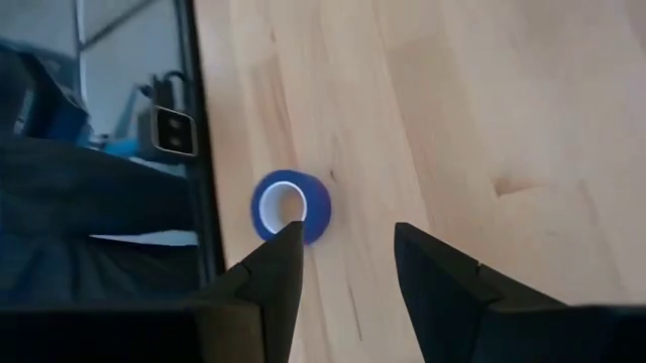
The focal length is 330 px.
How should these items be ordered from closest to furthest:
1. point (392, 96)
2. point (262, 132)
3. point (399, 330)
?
point (399, 330)
point (392, 96)
point (262, 132)

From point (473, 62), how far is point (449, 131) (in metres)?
0.052

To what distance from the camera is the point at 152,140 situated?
0.991ft

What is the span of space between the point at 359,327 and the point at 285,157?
15.0cm

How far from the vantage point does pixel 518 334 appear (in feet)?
0.165

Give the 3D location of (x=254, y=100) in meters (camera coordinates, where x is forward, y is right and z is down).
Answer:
(0.313, -0.063, -0.077)

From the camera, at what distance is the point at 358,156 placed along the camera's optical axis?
0.853ft

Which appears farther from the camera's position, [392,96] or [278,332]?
[392,96]

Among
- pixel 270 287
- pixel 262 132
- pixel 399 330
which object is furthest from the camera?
pixel 262 132

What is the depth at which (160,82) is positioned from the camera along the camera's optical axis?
34.7 centimetres

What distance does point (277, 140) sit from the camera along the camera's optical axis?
0.972ft

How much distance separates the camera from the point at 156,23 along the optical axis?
1.327ft

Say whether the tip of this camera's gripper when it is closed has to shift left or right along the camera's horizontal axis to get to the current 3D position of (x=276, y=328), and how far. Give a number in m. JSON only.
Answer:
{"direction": "left", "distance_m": 0.020}

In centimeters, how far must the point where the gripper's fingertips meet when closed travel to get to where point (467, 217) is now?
14.2

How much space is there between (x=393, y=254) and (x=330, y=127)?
0.372 feet

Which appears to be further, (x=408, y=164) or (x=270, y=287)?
(x=408, y=164)

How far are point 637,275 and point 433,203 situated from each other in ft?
0.375

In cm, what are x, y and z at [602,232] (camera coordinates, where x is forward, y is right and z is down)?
(18.9, 16.3, 3.0)

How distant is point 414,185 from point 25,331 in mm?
228

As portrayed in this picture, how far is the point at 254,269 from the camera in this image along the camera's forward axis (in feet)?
0.232

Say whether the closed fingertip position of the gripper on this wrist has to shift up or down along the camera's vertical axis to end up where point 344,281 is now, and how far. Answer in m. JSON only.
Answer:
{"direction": "down", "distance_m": 0.060}

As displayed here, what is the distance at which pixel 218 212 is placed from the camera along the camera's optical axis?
1.035ft

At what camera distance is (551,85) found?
208 millimetres

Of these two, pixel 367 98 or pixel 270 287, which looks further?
pixel 367 98

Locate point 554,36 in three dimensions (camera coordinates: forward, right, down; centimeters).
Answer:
(21.1, 15.2, -9.3)

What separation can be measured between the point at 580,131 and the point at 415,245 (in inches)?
7.11

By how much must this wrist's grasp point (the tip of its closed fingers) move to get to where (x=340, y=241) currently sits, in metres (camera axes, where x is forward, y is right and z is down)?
(0.149, 0.005, 0.029)
